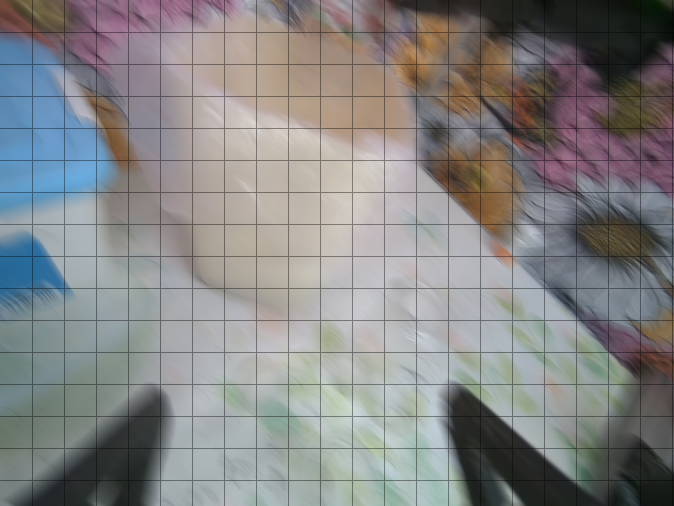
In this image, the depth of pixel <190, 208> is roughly 0.243 m.
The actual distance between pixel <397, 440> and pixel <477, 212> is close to 0.637 m.
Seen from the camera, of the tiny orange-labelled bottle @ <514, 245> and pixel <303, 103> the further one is the tiny orange-labelled bottle @ <514, 245>.
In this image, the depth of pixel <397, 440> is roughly 0.359 m.
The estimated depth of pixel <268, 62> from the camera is 0.331 m.
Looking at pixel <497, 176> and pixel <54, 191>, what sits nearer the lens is pixel <54, 191>.
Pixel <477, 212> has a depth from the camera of 0.816 m.
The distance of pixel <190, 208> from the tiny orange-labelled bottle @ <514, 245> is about 0.632 m.
